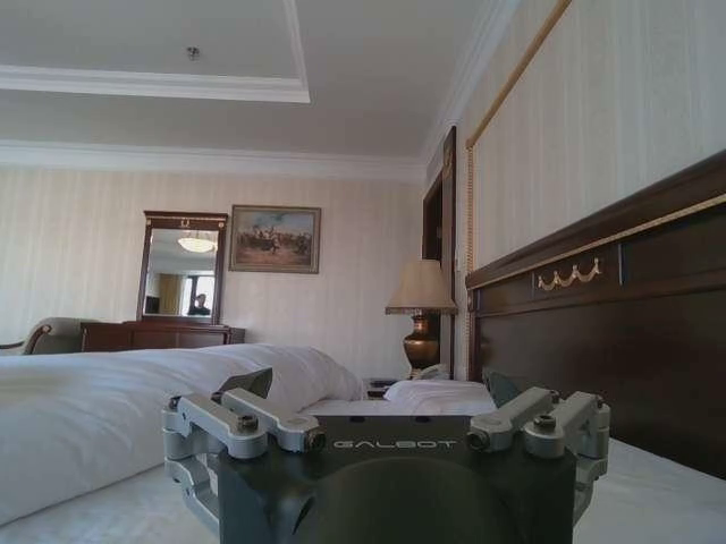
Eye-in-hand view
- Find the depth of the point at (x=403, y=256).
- approx. 3.97m
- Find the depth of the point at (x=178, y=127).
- approx. 3.57m
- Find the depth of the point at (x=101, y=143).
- approx. 3.93m
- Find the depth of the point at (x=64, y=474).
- approx. 0.70m
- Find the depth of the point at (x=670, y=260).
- approx. 0.85m
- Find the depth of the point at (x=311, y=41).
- approx. 2.47m
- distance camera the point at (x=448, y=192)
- approx. 2.93m
